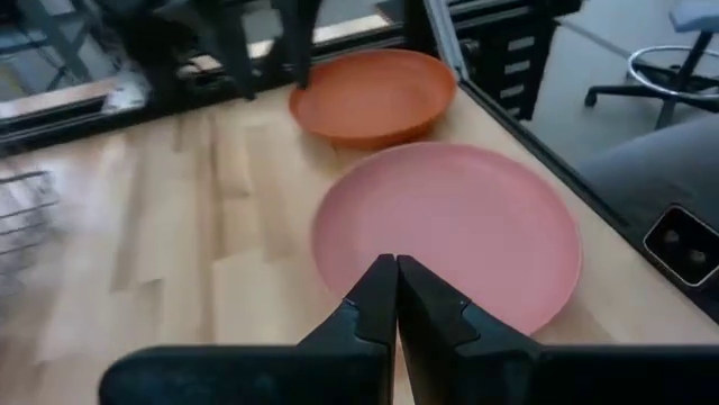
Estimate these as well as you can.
(1) Estimate the camera's range to the spot at x=595, y=174. (in centimetres)
Solution: Measured from the camera, the spot at x=595, y=174 is 32.7 cm away.
(2) Is the spot at x=608, y=65 out past 400 cm from the camera? Reply YES or NO.
Solution: NO.
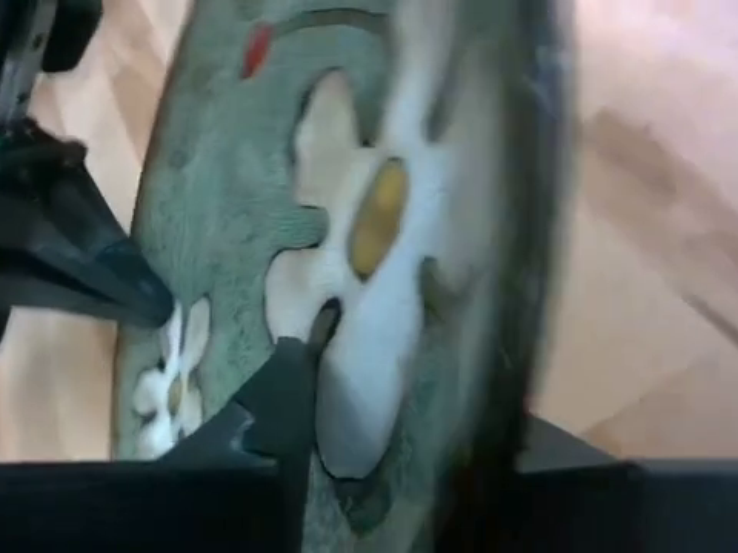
(3) Estimate the camera's range to the spot at x=612, y=243. (in centimetres)
Solution: Measured from the camera, the spot at x=612, y=243 is 13.2 cm away.
(4) Is the spot at x=712, y=374 out past 6 cm from the camera? Reply YES or NO.
Solution: YES.
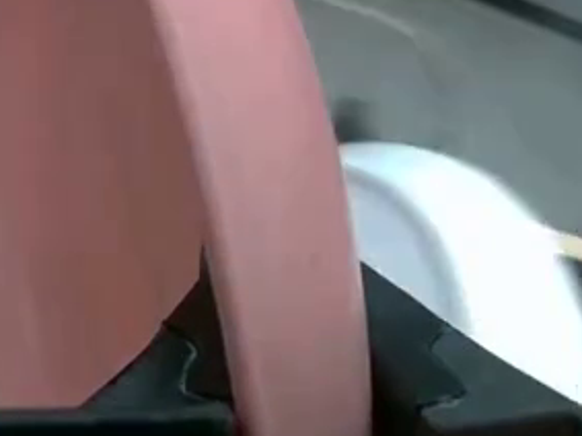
(5) Estimate the camera's range to the spot at x=496, y=270. (in centimetres)
Solution: Measured from the camera, the spot at x=496, y=270 is 21.4 cm away.
(6) Is the spot at x=519, y=81 out past 100 cm from the camera? Reply YES or NO.
Solution: YES.
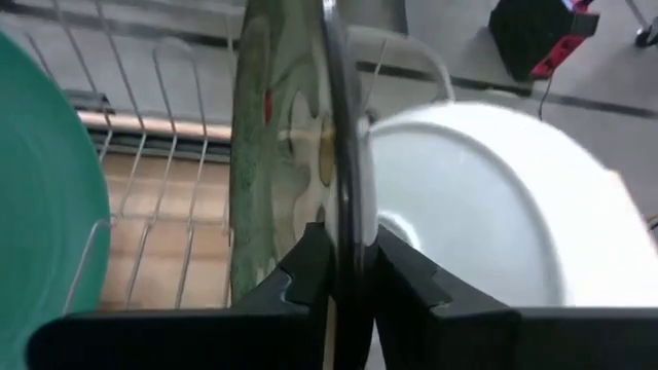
(7) Estimate the camera's range to the spot at x=548, y=40. (in centimetres)
Solution: Measured from the camera, the spot at x=548, y=40 is 158.1 cm away.
(8) Is the spot at x=529, y=273 out past 20 cm from the camera? Reply YES or NO.
Solution: NO.
